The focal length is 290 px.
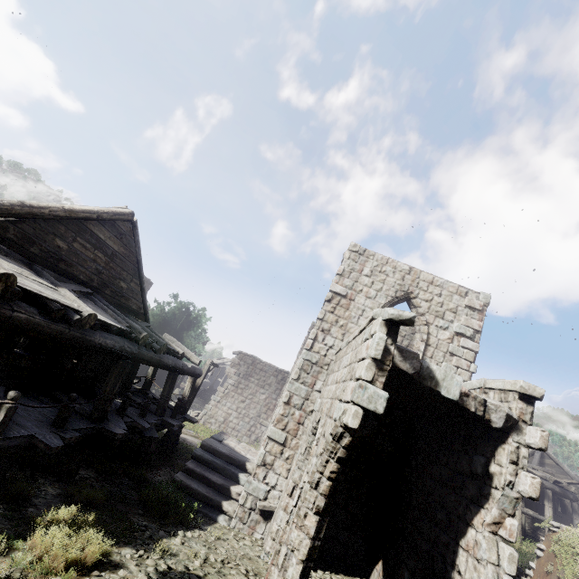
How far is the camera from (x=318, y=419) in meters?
7.74

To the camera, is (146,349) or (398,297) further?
(398,297)

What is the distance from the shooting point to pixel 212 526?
8.45 meters

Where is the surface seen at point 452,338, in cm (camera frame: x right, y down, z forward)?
(627, 189, 1112)

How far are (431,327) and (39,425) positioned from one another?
1216cm

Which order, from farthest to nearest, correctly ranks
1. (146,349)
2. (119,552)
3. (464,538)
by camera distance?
1. (146,349)
2. (464,538)
3. (119,552)

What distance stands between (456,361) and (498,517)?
608cm

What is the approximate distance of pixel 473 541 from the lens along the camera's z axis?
545 centimetres

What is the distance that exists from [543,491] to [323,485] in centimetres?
2925

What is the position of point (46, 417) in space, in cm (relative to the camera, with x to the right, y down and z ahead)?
(-587, 309, 700)

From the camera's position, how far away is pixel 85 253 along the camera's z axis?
9031 millimetres

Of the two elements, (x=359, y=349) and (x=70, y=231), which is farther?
(x=70, y=231)

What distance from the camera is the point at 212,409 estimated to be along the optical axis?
77.3 feet

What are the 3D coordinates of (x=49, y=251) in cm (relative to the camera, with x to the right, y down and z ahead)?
(-661, -106, 797)

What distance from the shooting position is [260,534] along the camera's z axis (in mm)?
8953

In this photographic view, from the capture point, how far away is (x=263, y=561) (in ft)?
23.5

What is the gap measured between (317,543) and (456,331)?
900 centimetres

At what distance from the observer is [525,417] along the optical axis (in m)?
5.76

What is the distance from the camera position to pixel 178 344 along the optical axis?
15227 mm

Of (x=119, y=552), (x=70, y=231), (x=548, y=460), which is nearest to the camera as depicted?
(x=119, y=552)

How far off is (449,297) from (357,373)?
835cm

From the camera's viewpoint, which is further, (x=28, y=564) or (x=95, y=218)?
(x=95, y=218)

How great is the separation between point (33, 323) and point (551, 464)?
40.1m
